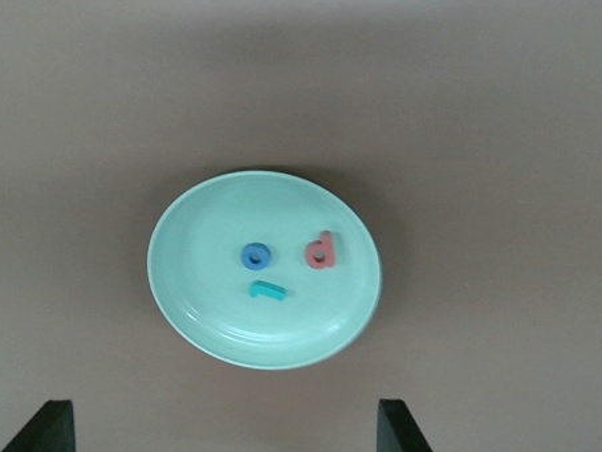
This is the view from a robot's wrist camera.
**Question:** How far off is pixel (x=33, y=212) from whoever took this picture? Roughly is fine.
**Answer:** Approximately 44 centimeters.

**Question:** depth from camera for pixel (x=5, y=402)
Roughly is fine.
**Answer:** Approximately 55 centimeters.

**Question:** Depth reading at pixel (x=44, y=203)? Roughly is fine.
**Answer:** Approximately 44 centimeters.

